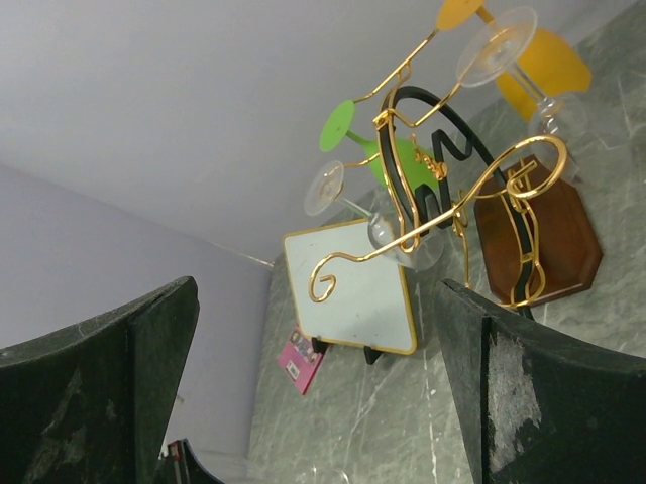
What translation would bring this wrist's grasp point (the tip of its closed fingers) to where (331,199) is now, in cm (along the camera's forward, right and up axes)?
(27.4, 0.4, 5.9)

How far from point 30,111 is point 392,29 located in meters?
0.657

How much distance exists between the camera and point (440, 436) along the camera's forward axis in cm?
52.0

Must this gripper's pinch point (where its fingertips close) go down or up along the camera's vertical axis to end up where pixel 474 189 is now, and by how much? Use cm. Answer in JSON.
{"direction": "up", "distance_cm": 5.2}

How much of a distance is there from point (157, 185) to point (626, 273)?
855mm

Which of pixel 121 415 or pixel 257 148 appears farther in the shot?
pixel 257 148

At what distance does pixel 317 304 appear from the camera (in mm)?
743

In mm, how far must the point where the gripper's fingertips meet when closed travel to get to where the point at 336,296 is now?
548

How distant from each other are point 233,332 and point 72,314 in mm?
357

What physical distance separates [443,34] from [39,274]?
0.865m

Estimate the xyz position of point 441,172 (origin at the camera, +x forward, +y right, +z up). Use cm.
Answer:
(40.7, 11.4, 6.8)

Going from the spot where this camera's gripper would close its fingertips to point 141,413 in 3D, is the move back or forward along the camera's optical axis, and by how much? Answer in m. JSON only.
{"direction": "back", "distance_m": 0.048}

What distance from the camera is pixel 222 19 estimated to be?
576mm

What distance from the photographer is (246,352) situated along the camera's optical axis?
1.003 m

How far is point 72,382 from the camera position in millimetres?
73

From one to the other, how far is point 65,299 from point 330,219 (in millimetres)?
593

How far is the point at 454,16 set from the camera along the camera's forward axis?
0.387 metres

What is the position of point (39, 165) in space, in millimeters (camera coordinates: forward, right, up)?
(831, -616, 155)

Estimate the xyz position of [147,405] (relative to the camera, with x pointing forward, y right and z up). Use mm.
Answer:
(105, -49, -45)

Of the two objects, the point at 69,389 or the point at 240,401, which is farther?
the point at 240,401

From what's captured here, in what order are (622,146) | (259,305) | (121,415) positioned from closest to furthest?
(121,415), (622,146), (259,305)

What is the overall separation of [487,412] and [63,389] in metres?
0.096

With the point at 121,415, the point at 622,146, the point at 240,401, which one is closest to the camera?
the point at 121,415

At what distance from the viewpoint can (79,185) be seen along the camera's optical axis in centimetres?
88.3

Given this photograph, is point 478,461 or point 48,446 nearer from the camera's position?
point 48,446

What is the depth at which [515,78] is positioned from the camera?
1.063 feet

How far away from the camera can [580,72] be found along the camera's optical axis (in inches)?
16.97
